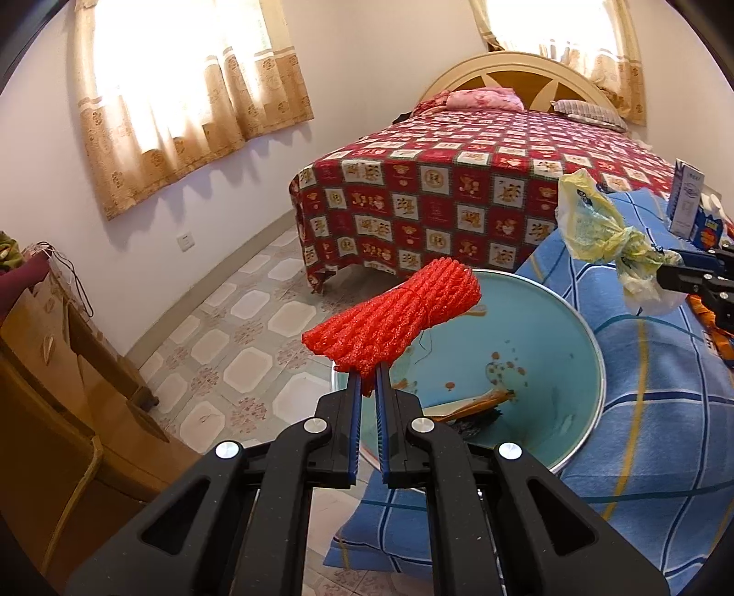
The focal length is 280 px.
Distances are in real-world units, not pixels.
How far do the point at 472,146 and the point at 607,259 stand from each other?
0.697 meters

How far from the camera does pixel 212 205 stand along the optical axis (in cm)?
137.5

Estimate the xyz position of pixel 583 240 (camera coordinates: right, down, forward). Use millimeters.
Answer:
(171, -49, 172)

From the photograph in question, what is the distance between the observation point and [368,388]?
10.9 centimetres

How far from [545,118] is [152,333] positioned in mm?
2776

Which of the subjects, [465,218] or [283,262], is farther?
[283,262]

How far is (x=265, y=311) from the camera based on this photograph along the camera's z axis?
1.275m

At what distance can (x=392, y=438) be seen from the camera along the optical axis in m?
0.071

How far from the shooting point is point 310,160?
1.962 metres

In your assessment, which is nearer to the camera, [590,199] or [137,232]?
[590,199]

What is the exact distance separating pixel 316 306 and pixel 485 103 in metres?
1.822

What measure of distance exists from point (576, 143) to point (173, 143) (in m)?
1.755

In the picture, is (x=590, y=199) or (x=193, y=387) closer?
(x=590, y=199)

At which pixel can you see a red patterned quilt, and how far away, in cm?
(441, 184), 69.0 cm

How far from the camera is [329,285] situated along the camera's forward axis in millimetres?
1323

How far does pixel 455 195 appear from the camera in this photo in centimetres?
69.1

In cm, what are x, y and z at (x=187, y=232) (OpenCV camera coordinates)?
(-97.8, -37.9, 128.1)

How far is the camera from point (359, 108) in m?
2.267

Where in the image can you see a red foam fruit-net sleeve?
(395, 317)
